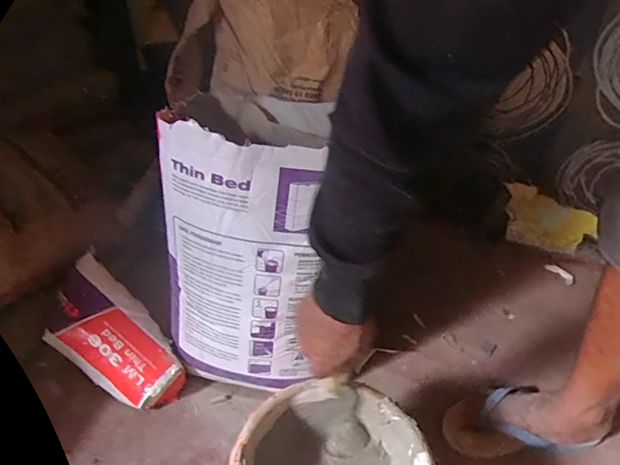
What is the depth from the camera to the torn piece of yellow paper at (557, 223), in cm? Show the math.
Edges: (506, 209), (597, 234)
Physical size across the view ≈ 22.0 cm
Size in pixels = √((597 − 506)² + (234 − 209)²) = 94 px
Focal length ≈ 480 px
Depth = focal length × physical size / size in pixels = 480 × 22.0 / 94 = 112.3 cm
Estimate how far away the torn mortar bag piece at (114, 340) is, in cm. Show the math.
Edges: (60, 287), (176, 399)
Physical size across the view ≈ 27.7 cm
Size in pixels = √((176 − 60)² + (399 − 287)²) = 161 px
Depth = focal length × physical size / size in pixels = 480 × 27.7 / 161 = 82.6 cm
